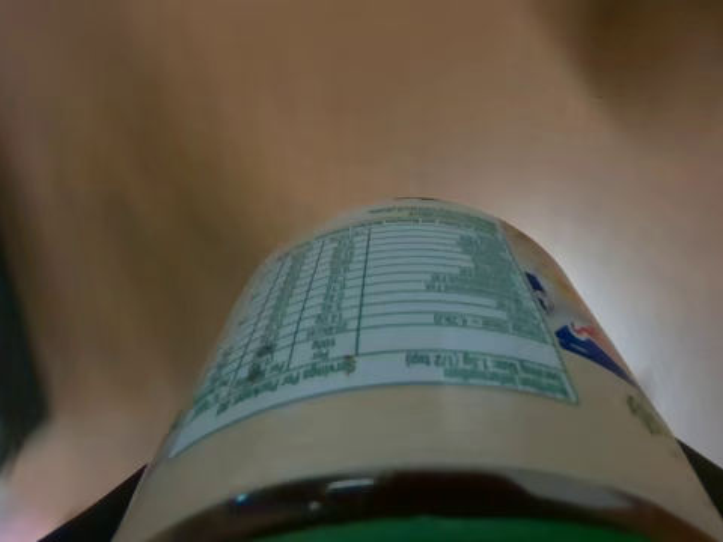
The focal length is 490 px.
<question>What's the depth to pixel 386,366? Write numbers in words.</question>
<answer>sixty-three millimetres</answer>
<question>how far away is pixel 680,289 from the camera in this shot
Write numbers in words.</question>
<answer>one hundred seventy-two millimetres</answer>
<question>What's the distance from my viewpoint to pixel 338,375? Write numbers in words.</question>
<answer>sixty-three millimetres</answer>
<question>please estimate depth for pixel 457,380
Write numbers in words.</question>
<answer>sixty millimetres</answer>
<question>Which object has the greater depth, pixel 189,71 or pixel 134,386?</question>
<answer>pixel 134,386</answer>
<question>What's the range from the camera to pixel 716,365? Write numbers in words.</question>
<answer>one hundred seventy-three millimetres</answer>
